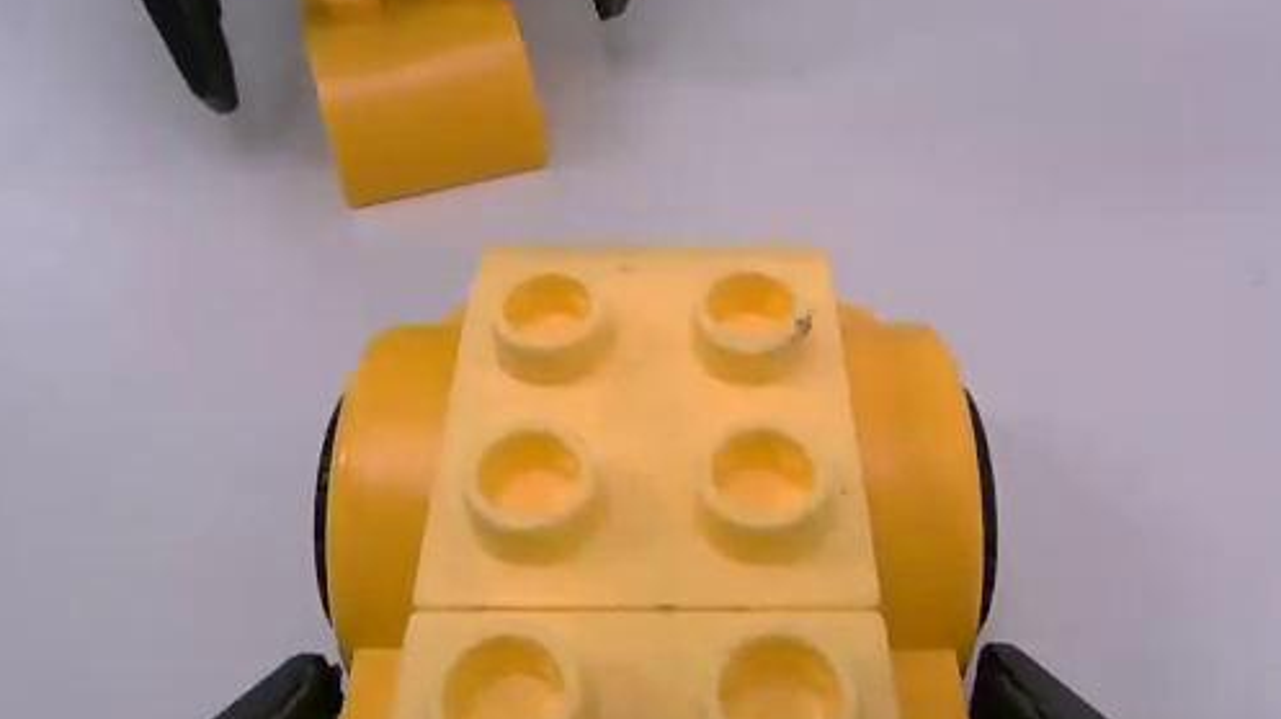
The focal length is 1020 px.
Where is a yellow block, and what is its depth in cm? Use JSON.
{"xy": [421, 70], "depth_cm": 15.2}
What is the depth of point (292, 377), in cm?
13.6
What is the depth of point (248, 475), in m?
0.125
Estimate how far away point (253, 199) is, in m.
0.160
